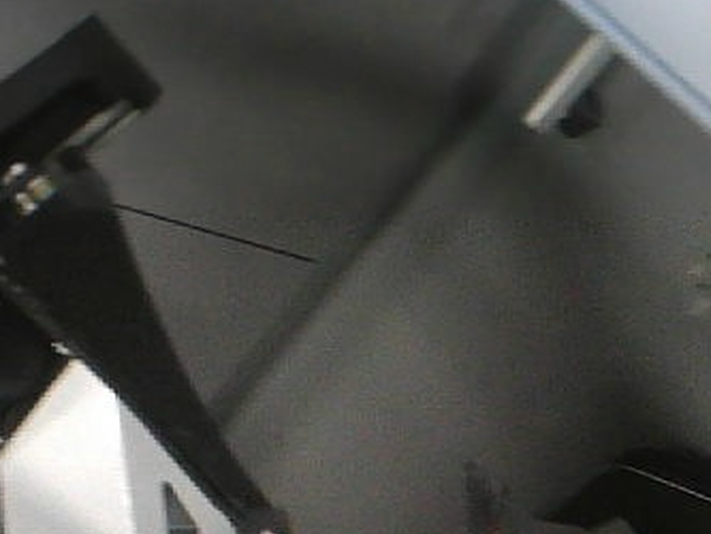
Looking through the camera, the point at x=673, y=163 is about 112.5 centimeters away.
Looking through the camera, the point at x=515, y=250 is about 123.7 centimeters away.
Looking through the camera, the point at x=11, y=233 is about 19.7 centimeters away.
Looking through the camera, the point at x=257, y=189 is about 121.8 centimeters away.
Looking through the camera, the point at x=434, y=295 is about 130.1 centimeters away.
